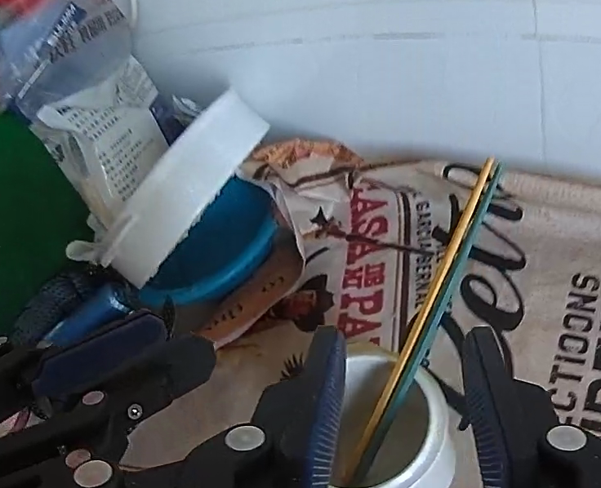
Now determine: the surface at 268,36 or the surface at 598,84, which is farther from the camera? Tell me briefly.
The surface at 268,36 lies farther out.

how much further is the surface at 328,210 than the surface at 255,162 from the cam
I need it in millimeters. No need to be exact. Tell me briefly.
The gap is 75 mm.

How far is the surface at 593,305 from where the picture was taken (millimeters)? No need to be exact. Tell me briefly.
The surface at 593,305 sits about 328 mm away.

How much is the distance from the surface at 598,84 to the surface at 593,305 (millimeters)? No need to be exact. Tell me briefly.
Close to 164 mm.

Estimate the distance from the camera to the surface at 1,184. I need it in millimeters. No need to be exact. Tell me briefly.
I'd say 388 mm.

Give me the depth of the surface at 581,387. I need it in millimeters. No need to be exact. Tell me briefly.
About 295 mm from the camera.

Calculate the distance from the surface at 1,184 to the surface at 268,36. I need it in millimeters. No need to be exact. Tell me briefly.
Somewhere around 268 mm.

Please estimate how far the surface at 328,210 lies from the surface at 255,162. I need it in millimeters. No need to be exact. Tell me briefly.
Estimated: 104 mm.

